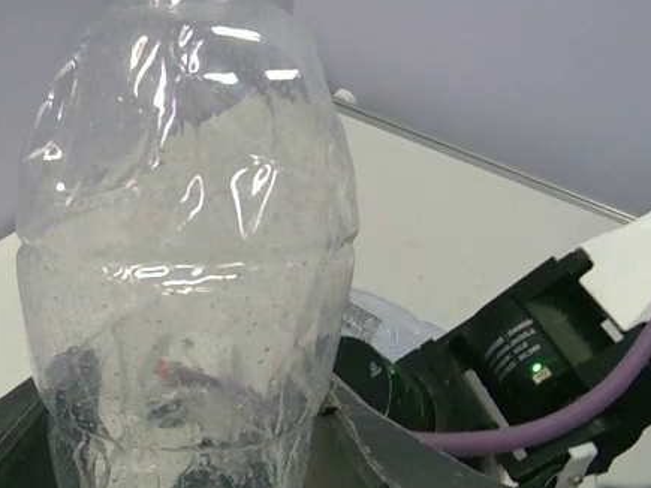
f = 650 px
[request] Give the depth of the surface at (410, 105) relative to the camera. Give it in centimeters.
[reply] 99.7
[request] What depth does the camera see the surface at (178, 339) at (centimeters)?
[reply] 8.3
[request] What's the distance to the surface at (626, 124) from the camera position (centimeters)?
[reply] 82.8
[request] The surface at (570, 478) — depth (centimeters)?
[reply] 28.7
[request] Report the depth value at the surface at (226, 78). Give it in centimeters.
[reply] 8.6
